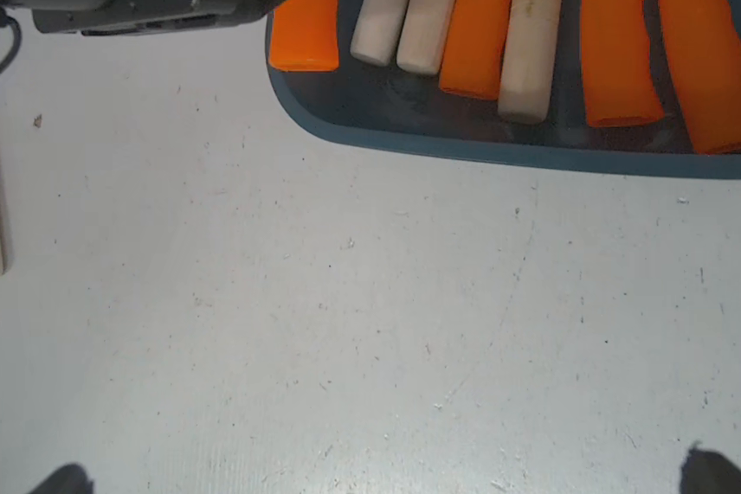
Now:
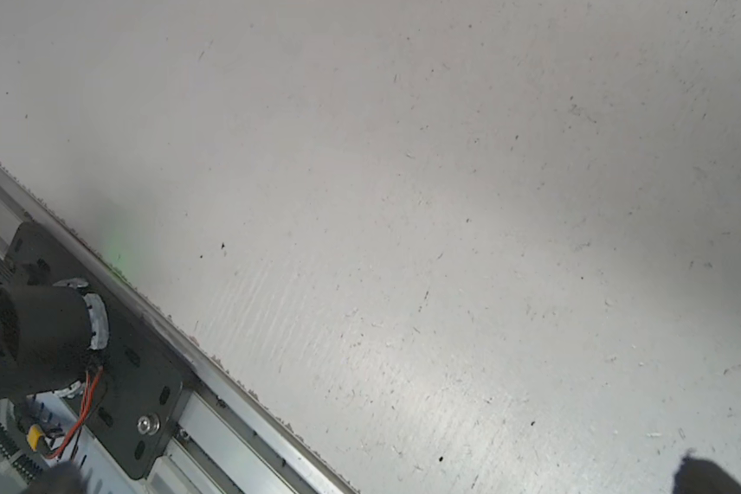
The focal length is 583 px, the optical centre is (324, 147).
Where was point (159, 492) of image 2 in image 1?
out of view
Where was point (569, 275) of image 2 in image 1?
[220, 431]
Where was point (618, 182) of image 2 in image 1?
[227, 349]
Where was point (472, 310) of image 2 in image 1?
[174, 487]
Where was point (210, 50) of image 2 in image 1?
out of view
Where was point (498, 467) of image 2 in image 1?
out of view
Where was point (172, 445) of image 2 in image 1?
out of view
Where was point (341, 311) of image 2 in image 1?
out of view
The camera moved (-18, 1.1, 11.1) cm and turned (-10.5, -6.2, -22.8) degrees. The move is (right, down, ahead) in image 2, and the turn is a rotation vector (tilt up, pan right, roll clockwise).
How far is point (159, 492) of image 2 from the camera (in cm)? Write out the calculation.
Match in image 1: out of view, so can't triangulate
Depth by eye ≈ 34.6 cm
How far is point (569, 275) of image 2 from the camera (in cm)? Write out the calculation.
Match in image 1: (220, 431)
Lens distortion: small, but non-square pixels can throw off triangulation
Depth by eye ≈ 26.6 cm
